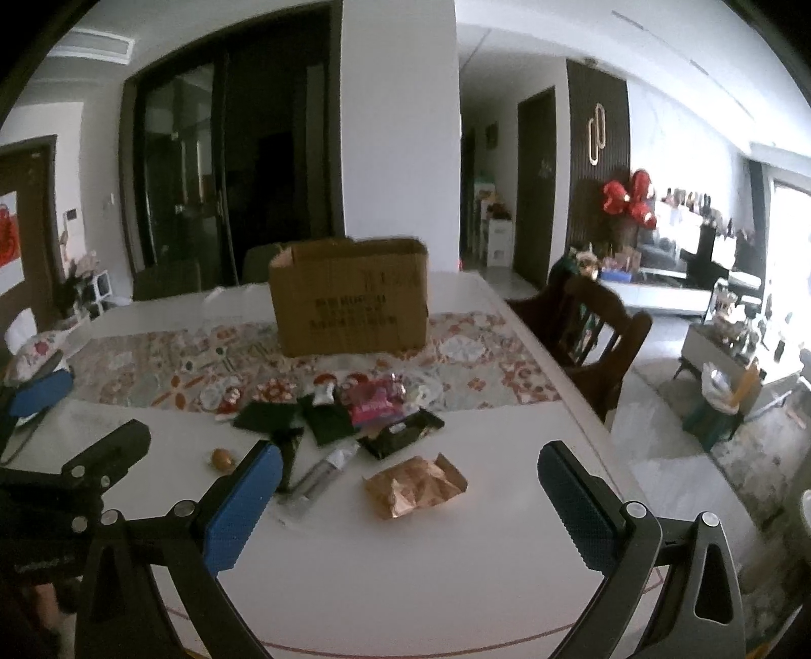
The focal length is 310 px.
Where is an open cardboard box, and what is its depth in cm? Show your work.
Position in the image: (350, 297)
Edges: (271, 299), (427, 292)
Span in the image = sqrt((427 - 271)**2 + (299 - 292)**2) = 156 px
Real span ~ 22.9 cm
Distance from the camera = focal length * real span / span in the image = 310 * 22.9 / 156 = 45.5 cm
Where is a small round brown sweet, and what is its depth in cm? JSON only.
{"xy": [222, 458], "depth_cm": 27.2}
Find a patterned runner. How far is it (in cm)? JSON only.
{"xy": [213, 355], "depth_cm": 48.7}
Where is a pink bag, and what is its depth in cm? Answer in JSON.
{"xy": [378, 398], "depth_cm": 35.3}
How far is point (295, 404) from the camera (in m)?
0.35
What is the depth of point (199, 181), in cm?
136.0
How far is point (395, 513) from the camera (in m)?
0.22
